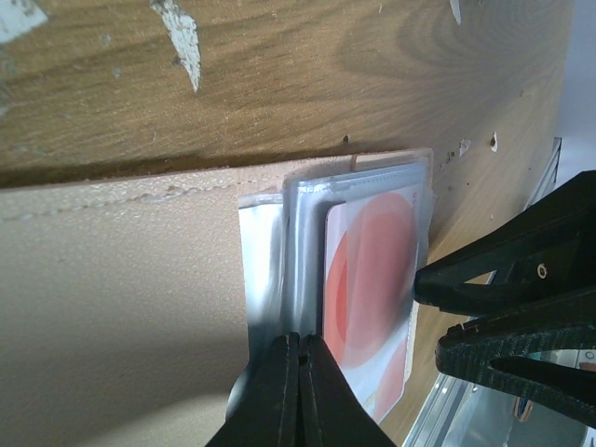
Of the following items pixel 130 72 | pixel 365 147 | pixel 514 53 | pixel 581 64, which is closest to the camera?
pixel 130 72

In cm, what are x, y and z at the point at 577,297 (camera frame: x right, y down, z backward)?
(8.0, 2.0, -10.2)

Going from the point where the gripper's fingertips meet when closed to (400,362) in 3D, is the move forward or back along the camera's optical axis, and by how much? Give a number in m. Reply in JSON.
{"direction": "forward", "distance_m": 0.050}

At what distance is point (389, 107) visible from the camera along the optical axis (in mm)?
122

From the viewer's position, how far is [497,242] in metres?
0.130

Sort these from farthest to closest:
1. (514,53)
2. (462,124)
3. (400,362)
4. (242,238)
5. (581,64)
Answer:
(581,64), (514,53), (462,124), (400,362), (242,238)

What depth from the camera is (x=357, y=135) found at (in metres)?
0.109

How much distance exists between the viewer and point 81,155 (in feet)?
0.174

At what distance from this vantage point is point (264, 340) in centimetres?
8.9

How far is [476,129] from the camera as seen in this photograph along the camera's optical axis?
0.204 metres

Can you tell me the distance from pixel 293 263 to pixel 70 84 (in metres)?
0.056

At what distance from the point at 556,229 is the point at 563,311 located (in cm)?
3.7

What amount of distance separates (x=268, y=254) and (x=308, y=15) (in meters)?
0.057

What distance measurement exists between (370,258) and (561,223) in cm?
7.2

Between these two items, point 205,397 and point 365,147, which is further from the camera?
point 365,147

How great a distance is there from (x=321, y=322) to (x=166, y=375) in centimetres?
4.3

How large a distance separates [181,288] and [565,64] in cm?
57.2

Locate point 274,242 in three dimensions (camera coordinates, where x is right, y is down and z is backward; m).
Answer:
(-0.005, 0.003, -0.084)

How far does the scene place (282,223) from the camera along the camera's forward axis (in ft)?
0.279

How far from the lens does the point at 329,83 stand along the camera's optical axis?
3.74 inches

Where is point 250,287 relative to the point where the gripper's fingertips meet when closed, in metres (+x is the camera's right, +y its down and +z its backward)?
(-0.011, -0.021, 0.013)

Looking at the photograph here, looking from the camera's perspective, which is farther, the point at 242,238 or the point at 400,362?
the point at 400,362

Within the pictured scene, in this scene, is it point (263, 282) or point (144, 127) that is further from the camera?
point (263, 282)

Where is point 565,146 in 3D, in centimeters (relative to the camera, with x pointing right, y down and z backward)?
(40.9, -12.3, -54.9)

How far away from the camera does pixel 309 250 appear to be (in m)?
0.090

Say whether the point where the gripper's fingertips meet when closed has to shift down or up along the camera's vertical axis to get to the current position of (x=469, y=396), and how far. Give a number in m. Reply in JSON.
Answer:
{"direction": "down", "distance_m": 0.110}

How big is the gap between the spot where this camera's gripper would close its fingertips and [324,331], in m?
0.010
